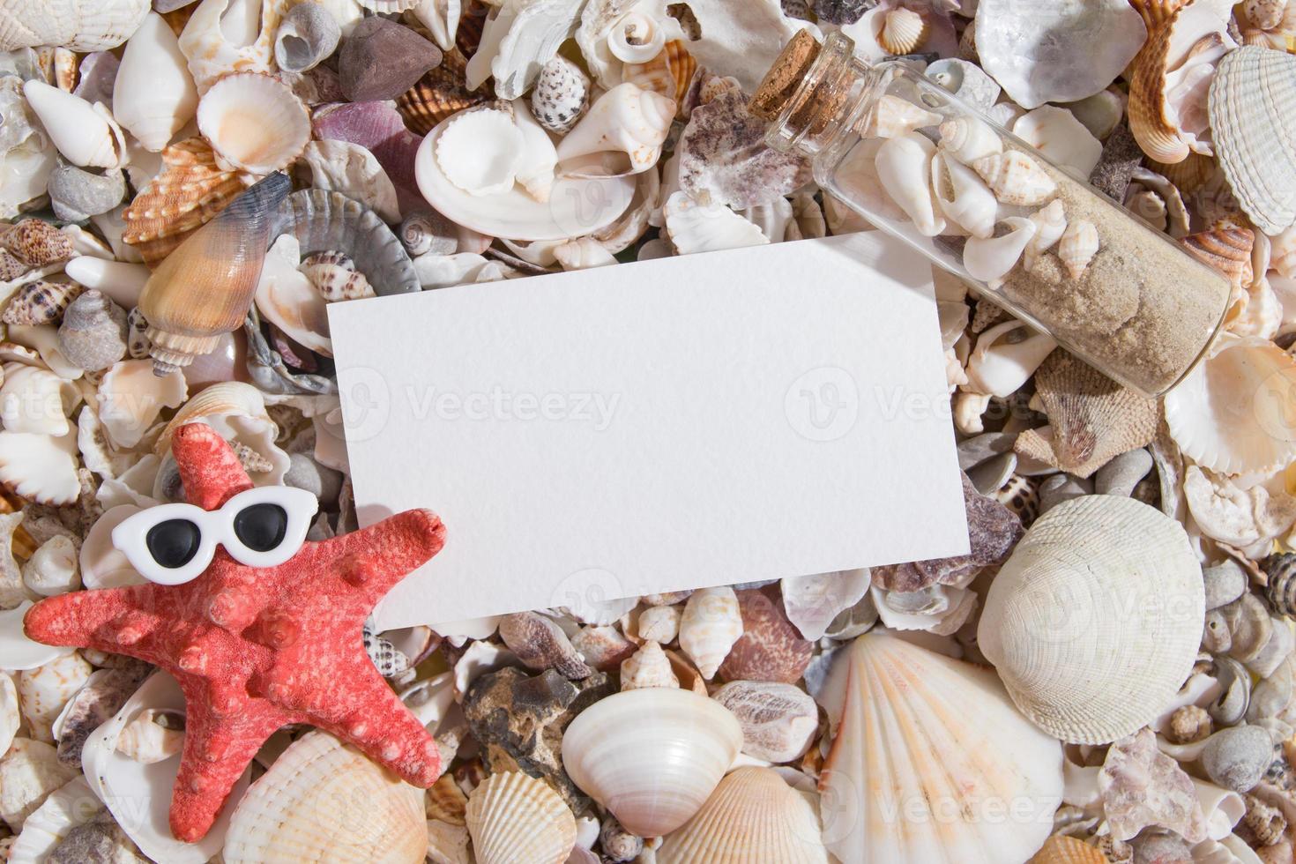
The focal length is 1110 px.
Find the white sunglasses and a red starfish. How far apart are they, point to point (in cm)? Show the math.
White sunglasses: pixel (229, 527), depth ≈ 15.3 cm
Red starfish: pixel (262, 642), depth ≈ 15.5 cm
Offset across the image ≈ 1.7 cm
Depth offset = 15.5 - 15.3 = 0.2 cm
Distance = sqrt(offset across the image^2 + depth offset^2) = sqrt(1.7^2 + 0.2^2) = 1.7 cm
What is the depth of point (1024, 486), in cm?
17.9
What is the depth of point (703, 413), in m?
0.172
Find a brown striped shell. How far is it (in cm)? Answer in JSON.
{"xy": [179, 200], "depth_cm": 16.9}
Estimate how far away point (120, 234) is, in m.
0.173
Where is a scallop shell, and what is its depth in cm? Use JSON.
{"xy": [1097, 617], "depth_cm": 16.9}
